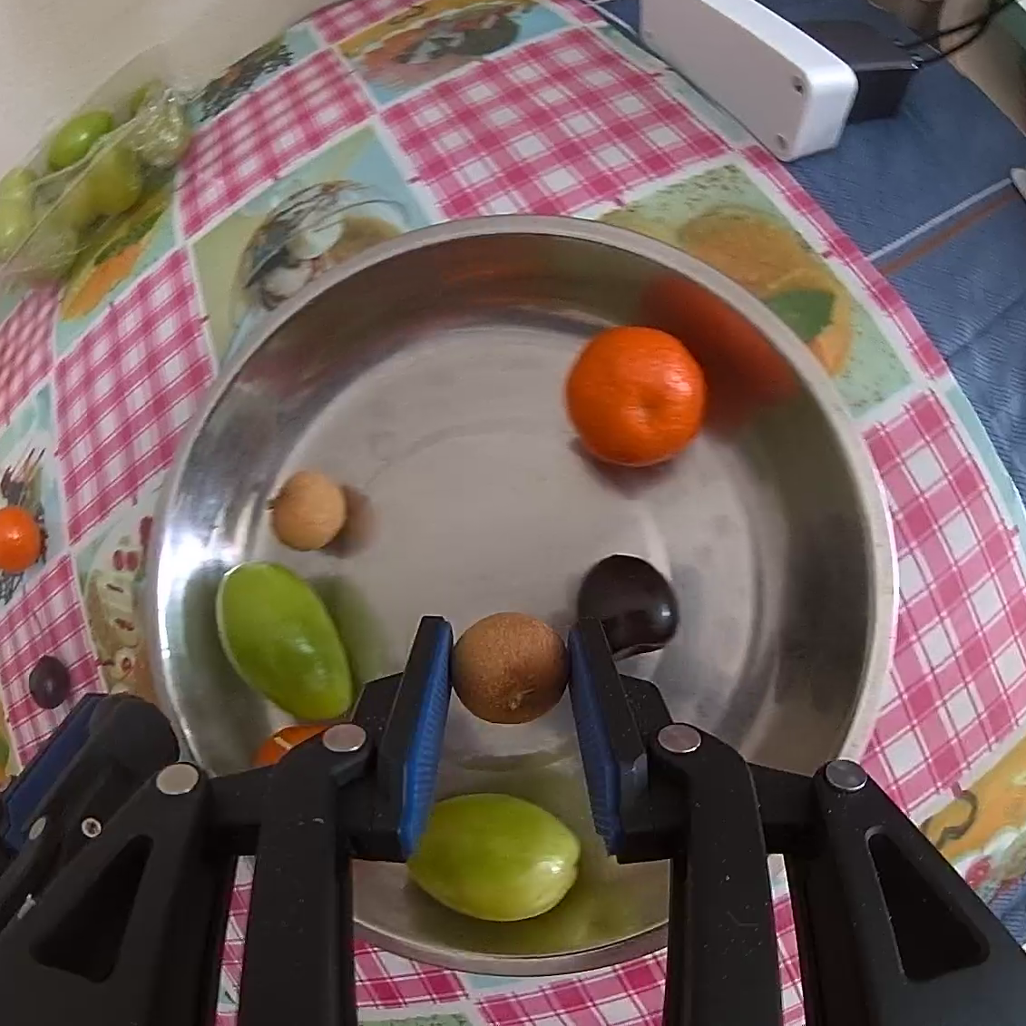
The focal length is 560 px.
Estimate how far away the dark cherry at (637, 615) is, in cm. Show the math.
True size: about 2.9 cm
Edges: (594, 566), (663, 644)
Size in pixels = sqrt((663 - 594)^2 + (644 - 566)^2) = 104 px
Depth = focal length * true size / size in pixels = 560 * 2.9 / 104 = 15.6 cm
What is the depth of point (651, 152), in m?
0.200
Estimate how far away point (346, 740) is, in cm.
7.7
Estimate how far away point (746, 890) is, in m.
0.047
